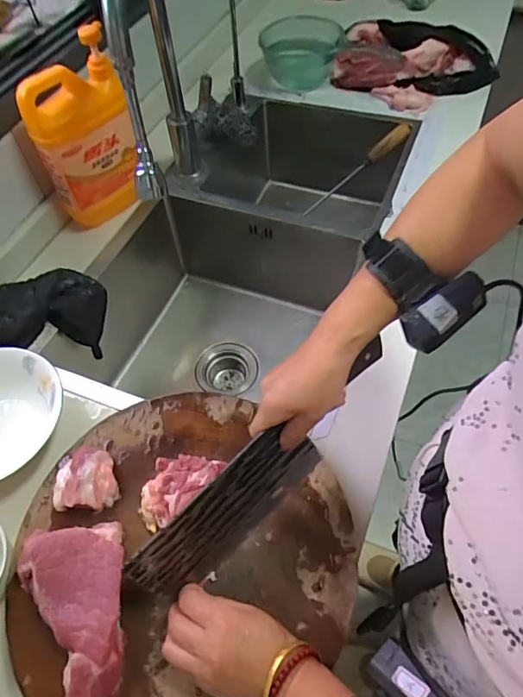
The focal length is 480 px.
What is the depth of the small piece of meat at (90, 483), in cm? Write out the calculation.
Edges: (53, 489), (119, 489)
Physical span ≈ 6.9 cm
Apparent span = 119 - 53 = 66 px
Depth = focal length * physical span / apparent span = 480 * 6.9 / 66 = 50.2 cm
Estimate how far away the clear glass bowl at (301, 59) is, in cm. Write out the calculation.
Edges: (258, 41), (344, 41)
Physical span ≈ 18.6 cm
Apparent span = 344 - 258 = 86 px
Depth = focal length * physical span / apparent span = 480 * 18.6 / 86 = 103.8 cm
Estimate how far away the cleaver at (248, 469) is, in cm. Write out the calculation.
Edges: (135, 584), (381, 343)
Physical span ≈ 33.1 cm
Apparent span = sqrt((381 - 135)^2 + (584 - 343)^2) = 344 px
Depth = focal length * physical span / apparent span = 480 * 33.1 / 344 = 46.2 cm
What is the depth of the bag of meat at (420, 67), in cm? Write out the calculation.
Edges: (334, 61), (499, 74)
Physical span ≈ 33.8 cm
Apparent span = sqrt((499 - 334)^2 + (74 - 61)^2) = 166 px
Depth = focal length * physical span / apparent span = 480 * 33.8 / 166 = 97.7 cm
